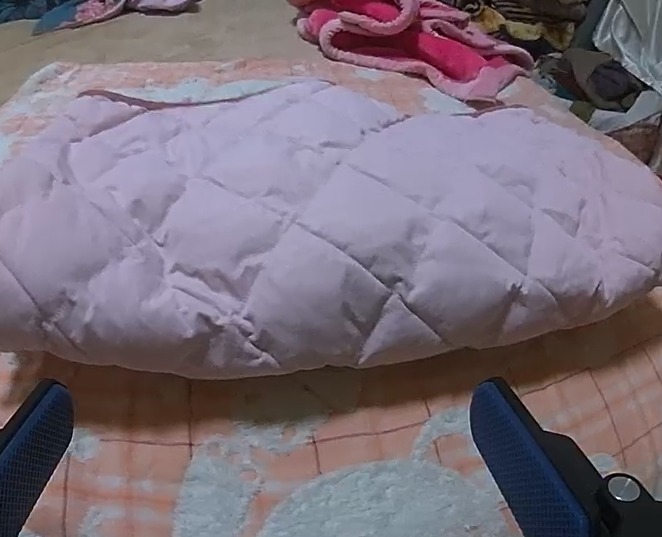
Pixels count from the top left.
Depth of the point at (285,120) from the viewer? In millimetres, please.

367 mm

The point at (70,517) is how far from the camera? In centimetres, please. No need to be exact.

23 cm

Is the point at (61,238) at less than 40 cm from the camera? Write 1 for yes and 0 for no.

1

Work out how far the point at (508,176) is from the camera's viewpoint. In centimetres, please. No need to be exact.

37 cm

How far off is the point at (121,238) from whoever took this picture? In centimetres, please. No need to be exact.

27 cm

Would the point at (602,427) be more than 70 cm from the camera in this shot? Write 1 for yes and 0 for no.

0

